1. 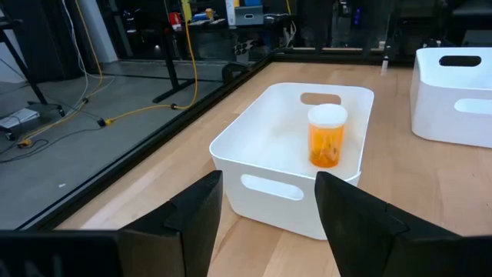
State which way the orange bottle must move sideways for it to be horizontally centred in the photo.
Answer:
Left.
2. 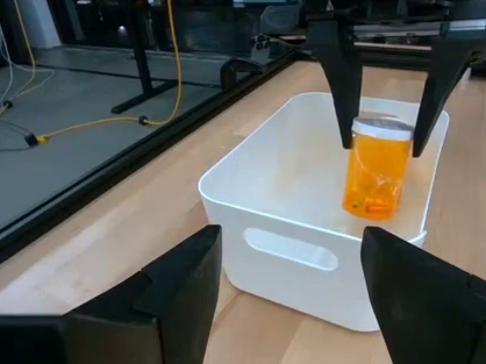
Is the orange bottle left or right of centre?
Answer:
Right.
